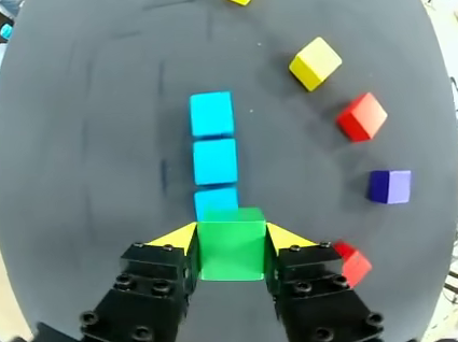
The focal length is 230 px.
Operator: Pushing the yellow cube at (318,60) over toward the purple cube at (389,186): left or right, camera view?
Robot: Right.
Operator: If a tool must reach the purple cube at (389,186) from the side not facing the blue cube at (214,157), is that left or right, from the camera's view?
Robot: Right.
Operator: Name the side of the blue cube at (214,157) where the yellow cube at (318,60) isn't, right or left.
Robot: Left.
